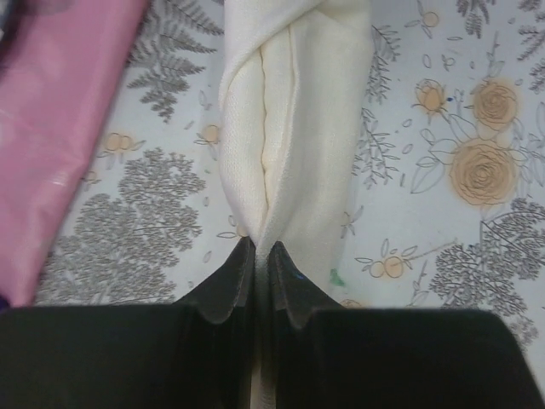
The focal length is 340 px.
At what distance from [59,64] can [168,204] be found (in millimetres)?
103

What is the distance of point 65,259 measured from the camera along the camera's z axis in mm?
200

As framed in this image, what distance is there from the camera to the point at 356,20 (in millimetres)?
157

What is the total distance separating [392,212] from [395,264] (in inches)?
1.22

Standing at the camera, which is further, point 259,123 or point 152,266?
point 152,266

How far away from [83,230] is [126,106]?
79 mm

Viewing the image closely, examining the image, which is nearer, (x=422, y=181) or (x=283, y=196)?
(x=283, y=196)

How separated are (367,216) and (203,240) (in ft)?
0.32

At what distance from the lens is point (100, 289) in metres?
0.20

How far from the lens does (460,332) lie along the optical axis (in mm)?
32

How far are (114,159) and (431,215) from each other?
0.633 feet

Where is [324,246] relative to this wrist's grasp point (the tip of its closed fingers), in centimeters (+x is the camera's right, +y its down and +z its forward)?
(3.1, 0.2, 2.0)

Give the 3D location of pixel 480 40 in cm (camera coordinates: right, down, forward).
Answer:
(13.0, -10.1, 19.9)

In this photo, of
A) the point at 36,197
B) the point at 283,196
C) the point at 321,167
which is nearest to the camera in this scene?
the point at 283,196

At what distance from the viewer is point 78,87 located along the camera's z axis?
0.19 meters

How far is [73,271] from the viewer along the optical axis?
200 millimetres

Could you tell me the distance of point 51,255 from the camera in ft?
0.66

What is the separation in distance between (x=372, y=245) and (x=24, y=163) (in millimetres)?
209

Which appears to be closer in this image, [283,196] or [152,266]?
[283,196]

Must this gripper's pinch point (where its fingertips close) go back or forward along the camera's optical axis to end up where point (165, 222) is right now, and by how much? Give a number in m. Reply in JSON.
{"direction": "forward", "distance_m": 0.051}

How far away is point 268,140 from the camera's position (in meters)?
0.14

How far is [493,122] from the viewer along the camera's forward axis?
0.20 metres

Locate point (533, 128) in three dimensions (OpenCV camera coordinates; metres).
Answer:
(0.161, -0.048, 0.198)

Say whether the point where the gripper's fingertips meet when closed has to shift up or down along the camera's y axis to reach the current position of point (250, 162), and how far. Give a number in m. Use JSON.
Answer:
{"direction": "up", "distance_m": 0.036}

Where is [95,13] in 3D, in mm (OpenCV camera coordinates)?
(-99, -113, 191)

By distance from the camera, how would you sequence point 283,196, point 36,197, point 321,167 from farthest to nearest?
1. point 36,197
2. point 321,167
3. point 283,196

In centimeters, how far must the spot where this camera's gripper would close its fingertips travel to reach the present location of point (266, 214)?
2.1
